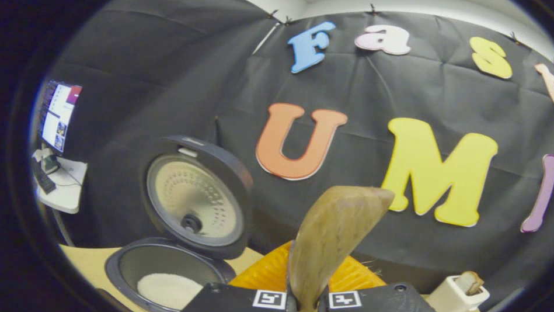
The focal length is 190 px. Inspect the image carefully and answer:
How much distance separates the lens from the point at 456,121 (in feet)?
1.239

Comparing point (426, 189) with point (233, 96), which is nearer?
point (426, 189)

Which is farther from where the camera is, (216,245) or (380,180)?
(380,180)

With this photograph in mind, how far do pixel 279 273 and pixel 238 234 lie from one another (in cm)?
20.1

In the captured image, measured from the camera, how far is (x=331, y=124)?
61.9 centimetres

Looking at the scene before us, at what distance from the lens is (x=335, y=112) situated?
2.044 feet

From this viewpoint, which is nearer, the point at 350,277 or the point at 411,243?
the point at 350,277

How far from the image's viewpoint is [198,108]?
32.22 inches

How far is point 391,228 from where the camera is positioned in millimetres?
431

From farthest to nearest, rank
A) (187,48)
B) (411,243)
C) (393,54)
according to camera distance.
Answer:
(187,48) → (393,54) → (411,243)

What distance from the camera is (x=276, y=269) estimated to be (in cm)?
9.0

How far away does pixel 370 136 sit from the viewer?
1.767 feet

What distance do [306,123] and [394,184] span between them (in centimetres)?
37.6

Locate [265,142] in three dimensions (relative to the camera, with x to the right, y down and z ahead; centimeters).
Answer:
(-4.5, -5.9, 74.3)

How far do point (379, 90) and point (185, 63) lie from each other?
0.797m

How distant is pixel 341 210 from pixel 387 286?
0.050 metres

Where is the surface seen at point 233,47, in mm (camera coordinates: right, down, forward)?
(-246, -640, 832)

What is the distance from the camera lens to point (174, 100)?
722mm

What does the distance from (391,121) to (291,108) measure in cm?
37.3

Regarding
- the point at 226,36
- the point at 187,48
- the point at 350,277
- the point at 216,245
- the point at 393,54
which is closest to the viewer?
the point at 350,277

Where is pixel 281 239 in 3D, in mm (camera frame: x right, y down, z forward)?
(8, 337, 627)

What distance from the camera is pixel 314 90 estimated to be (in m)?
0.695

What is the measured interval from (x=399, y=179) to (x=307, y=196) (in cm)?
29.4
